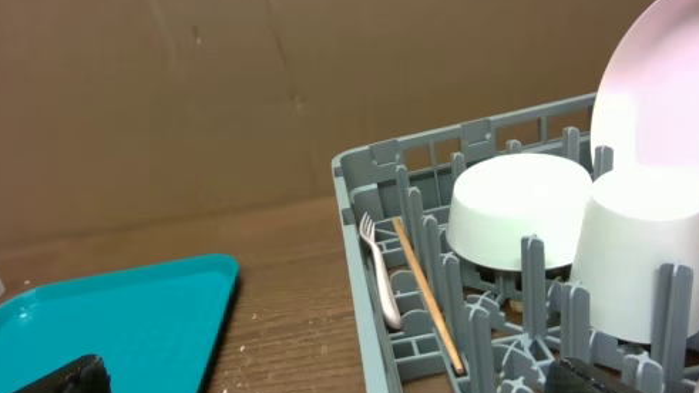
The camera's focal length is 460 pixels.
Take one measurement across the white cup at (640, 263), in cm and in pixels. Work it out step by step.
Physical span ≈ 10.1 cm
Edge pixels: (634, 340), (649, 169)
Span in the image = √((649 - 634)² + (340 - 169)²) = 172 px
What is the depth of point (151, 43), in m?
0.591
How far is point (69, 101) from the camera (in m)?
0.641
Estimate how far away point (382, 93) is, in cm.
58.1
